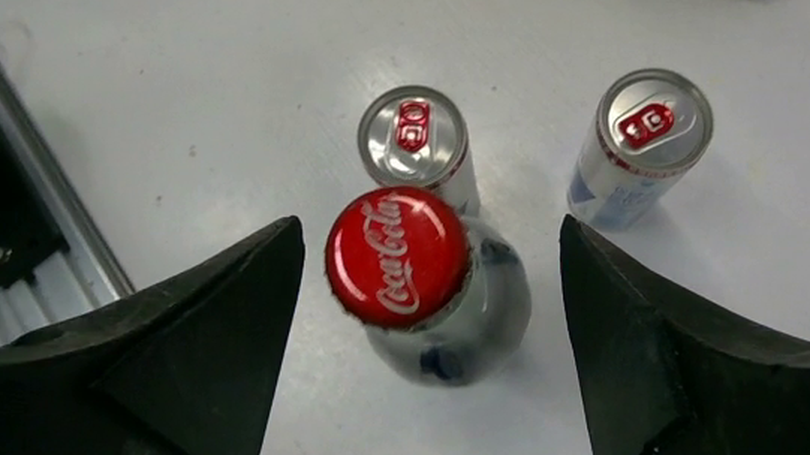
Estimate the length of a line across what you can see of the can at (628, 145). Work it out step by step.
Real span ≈ 4.6 cm
Edge pixels: (594, 120), (676, 181)
Apparent span = √((676 - 594)² + (181 - 120)²) = 102 px
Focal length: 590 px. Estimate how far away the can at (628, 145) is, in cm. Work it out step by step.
Depth = focal length · real span / apparent span = 590 · 4.6 / 102 = 26.6 cm
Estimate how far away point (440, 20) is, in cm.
44.3
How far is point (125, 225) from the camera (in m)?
0.413
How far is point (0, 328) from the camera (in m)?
0.396
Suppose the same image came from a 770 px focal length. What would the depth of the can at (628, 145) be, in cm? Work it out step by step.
Depth = focal length · real span / apparent span = 770 · 4.6 / 102 = 34.7 cm
